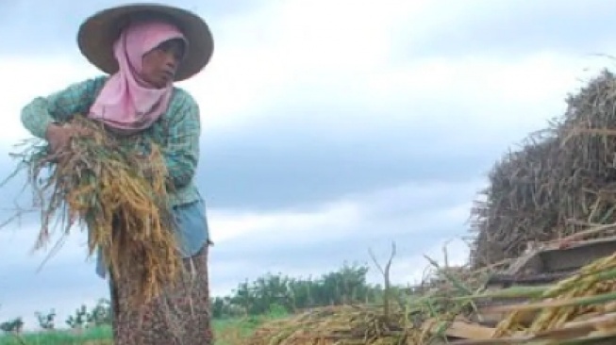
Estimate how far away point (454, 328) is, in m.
2.320
